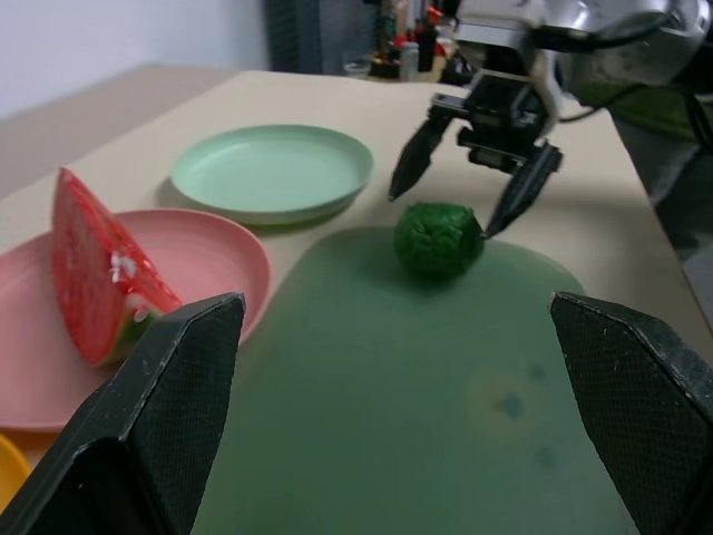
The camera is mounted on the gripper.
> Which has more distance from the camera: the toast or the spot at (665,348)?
I can't tell, because I don't see any toast.
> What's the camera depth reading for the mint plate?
17.7 inches
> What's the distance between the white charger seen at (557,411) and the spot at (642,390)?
I don't see any white charger in this image.
